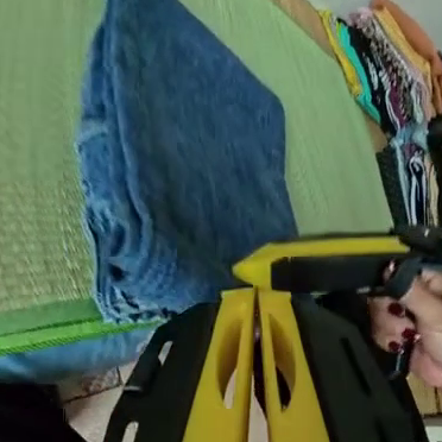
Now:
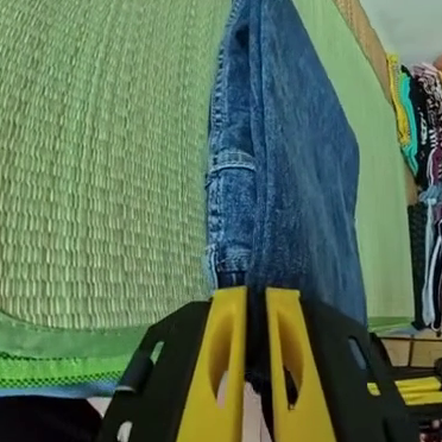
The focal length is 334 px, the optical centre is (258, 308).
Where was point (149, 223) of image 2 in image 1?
[23, 221]
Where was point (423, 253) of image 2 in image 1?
[401, 198]
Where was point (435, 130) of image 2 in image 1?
[384, 71]
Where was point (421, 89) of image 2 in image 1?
[361, 35]
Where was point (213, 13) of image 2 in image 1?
[81, 24]
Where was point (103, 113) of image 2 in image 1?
out of view
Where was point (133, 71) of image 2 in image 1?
out of view
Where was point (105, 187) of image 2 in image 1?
out of view
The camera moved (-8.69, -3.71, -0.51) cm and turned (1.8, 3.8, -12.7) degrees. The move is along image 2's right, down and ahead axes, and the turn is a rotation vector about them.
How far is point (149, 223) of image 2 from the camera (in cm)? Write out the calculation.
Match in image 1: (23, 221)
Lens distortion: too large to triangulate
Estimated depth ≈ 18.0 cm
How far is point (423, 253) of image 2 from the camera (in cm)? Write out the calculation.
Match in image 1: (401, 198)
Lens distortion: too large to triangulate
Estimated depth ≈ 98.2 cm
